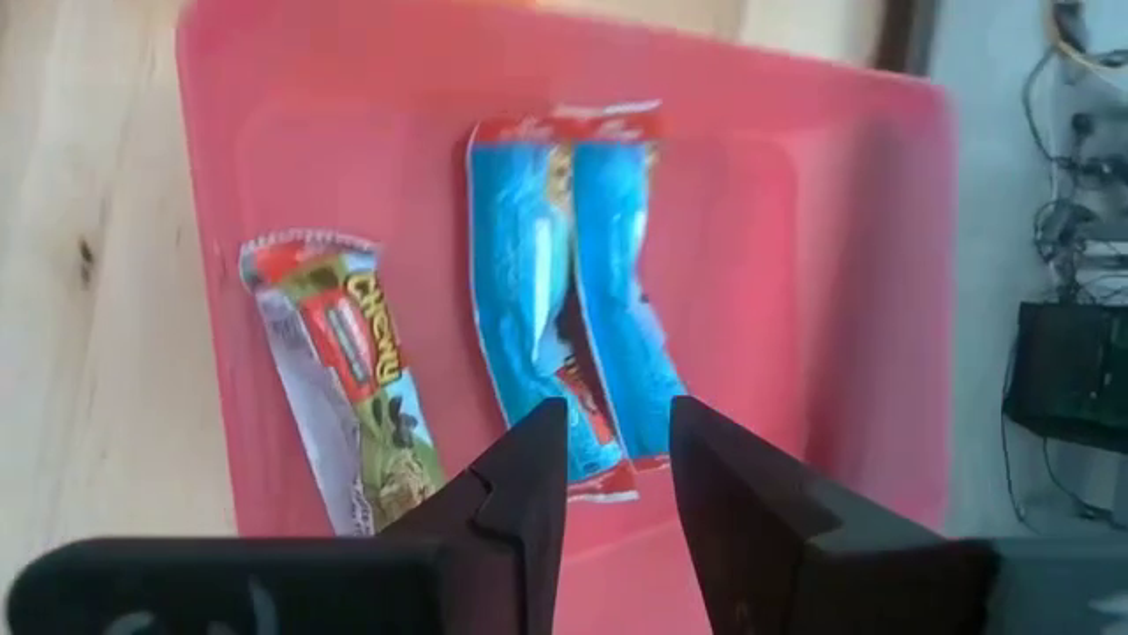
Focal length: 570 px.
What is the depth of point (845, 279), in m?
0.273
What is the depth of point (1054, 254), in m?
2.017
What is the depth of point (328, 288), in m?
0.157
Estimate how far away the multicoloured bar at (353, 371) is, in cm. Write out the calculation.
Physical size ≈ 3.3 cm
Opposite edges: (285, 396), (401, 354)
Size in the image = sqrt((401 - 285)^2 + (396 - 354)^2) = 123 px
Distance = focal length * physical size / size in the image = 570 * 3.3 / 123 = 15.3 cm
